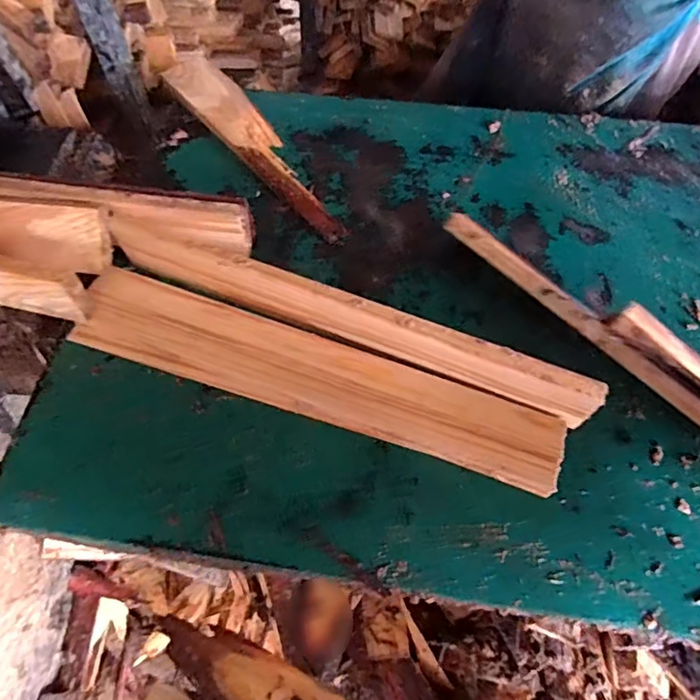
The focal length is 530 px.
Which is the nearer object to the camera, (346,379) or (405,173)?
(346,379)

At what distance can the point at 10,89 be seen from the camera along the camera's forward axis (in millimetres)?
810

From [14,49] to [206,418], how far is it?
637 mm

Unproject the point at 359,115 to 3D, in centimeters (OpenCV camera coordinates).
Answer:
(1.3, -33.5, 76.4)

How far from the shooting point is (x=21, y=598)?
3.117 feet

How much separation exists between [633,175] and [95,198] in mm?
671

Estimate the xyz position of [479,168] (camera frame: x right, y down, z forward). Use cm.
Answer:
(17.4, -24.4, 72.0)

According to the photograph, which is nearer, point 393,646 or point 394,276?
point 394,276

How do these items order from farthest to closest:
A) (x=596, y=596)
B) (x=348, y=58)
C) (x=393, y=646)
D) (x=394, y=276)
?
(x=348, y=58) > (x=393, y=646) > (x=394, y=276) > (x=596, y=596)

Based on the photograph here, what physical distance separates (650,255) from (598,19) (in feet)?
1.14

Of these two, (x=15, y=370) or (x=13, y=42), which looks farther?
(x=13, y=42)

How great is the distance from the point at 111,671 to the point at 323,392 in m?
0.97

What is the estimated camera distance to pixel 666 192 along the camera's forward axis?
70.2cm

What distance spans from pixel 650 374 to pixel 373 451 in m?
0.28

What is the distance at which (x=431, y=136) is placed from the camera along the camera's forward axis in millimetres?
747

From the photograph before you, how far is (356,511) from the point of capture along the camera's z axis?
0.49 m

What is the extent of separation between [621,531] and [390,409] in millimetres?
239

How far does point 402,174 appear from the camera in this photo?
0.71 m

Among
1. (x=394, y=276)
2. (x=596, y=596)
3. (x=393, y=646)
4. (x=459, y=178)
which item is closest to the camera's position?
(x=596, y=596)

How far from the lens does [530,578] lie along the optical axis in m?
0.47

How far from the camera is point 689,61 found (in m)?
0.81

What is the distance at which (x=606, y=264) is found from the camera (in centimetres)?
64.5

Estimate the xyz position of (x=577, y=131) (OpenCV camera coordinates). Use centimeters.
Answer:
(32.2, -30.9, 75.7)
